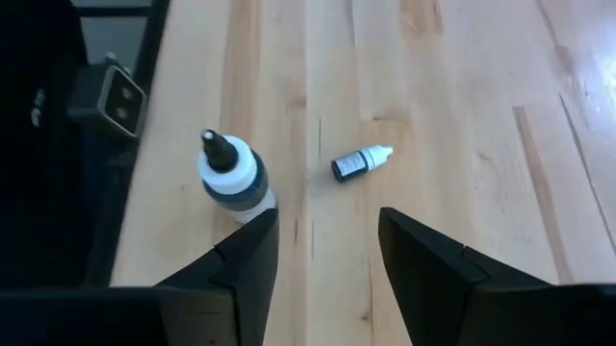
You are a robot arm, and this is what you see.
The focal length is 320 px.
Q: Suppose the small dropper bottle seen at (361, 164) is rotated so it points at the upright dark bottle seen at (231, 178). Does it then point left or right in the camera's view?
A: left
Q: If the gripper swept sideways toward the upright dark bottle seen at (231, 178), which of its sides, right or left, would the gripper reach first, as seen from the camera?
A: right
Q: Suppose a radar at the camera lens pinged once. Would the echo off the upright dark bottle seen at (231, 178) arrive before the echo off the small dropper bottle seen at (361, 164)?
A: yes
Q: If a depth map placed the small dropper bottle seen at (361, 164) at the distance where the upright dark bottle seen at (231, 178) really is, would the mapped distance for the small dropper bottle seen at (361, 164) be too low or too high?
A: too low
